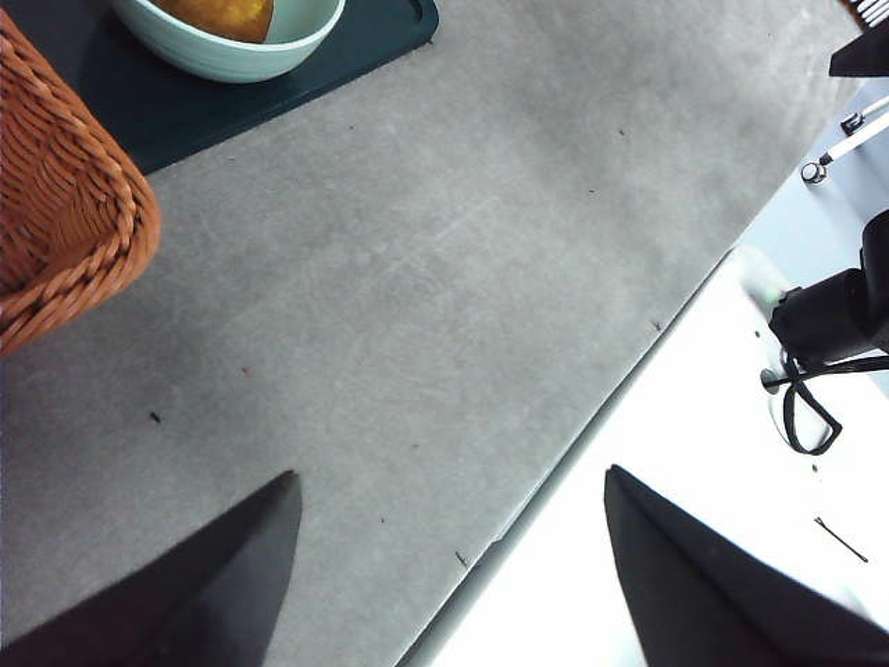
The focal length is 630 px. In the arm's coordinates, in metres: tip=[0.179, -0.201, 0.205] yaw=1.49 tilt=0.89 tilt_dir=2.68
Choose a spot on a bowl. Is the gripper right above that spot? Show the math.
Bowl: pixel (300, 27)
Spot straight below the gripper: (280, 572)
Error right in the image ≈ -0.030 m (as if seen from straight overhead; perspective puts the point's pixel right of the landing spot)
Error up in the image ≈ 0.266 m
Image right, in the arm's axes = (cos(yaw), sin(yaw)) = (cos(1.49), sin(1.49)) = (0.081, 0.997)
Image up, in the arm's axes = (-sin(yaw), cos(yaw)) = (-0.997, 0.081)
Move = error right × image right + error up × image up = -0.030 × (0.081, 0.997) + 0.266 × (-0.997, 0.081) = (-0.268, -0.008) m
Target = tip + move = (0.179, -0.201) + (-0.268, -0.008) = (-0.089, -0.209) m
Distance to move = √((-0.268)² + (-0.008)²) = 0.268 m
Lined up (within 0.02 m)? 0.268 ≥ 0.02, so no
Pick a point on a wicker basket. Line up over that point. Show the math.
Wicker basket: pixel (78, 209)
Spot straight below the gripper: (280, 572)
Error right in the image ≈ -0.101 m
Error up in the image ≈ 0.125 m
Image right, in the arm's axes = (cos(yaw), sin(yaw)) = (cos(1.49), sin(1.49)) = (0.081, 0.997)
Image up, in the arm's axes = (-sin(yaw), cos(yaw)) = (-0.997, 0.081)
Move = error right × image right + error up × image up = -0.101 × (0.081, 0.997) + 0.125 × (-0.997, 0.081) = (-0.133, -0.091) m
Target = tip + move = (0.179, -0.201) + (-0.133, -0.091) = (0.046, -0.292) m
Distance to move = √((-0.133)² + (-0.091)²) = 0.161 m
Lined up to begin with (within 0.02 m)? 0.161 ≥ 0.02, so no
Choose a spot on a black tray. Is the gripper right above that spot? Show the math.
Black tray: pixel (161, 111)
Spot straight below the gripper: (280, 572)
Error right in the image ≈ -0.086 m
Error up in the image ≈ 0.213 m
Image right, in the arm's axes = (cos(yaw), sin(yaw)) = (cos(1.49), sin(1.49)) = (0.081, 0.997)
Image up, in the arm's axes = (-sin(yaw), cos(yaw)) = (-0.997, 0.081)
Move = error right × image right + error up × image up = -0.086 × (0.081, 0.997) + 0.213 × (-0.997, 0.081) = (-0.219, -0.068) m
Target = tip + move = (0.179, -0.201) + (-0.219, -0.068) = (-0.040, -0.269) m
Distance to move = √((-0.219)² + (-0.068)²) = 0.229 m
Lined up (within 0.02 m)? 0.229 ≥ 0.02, so no
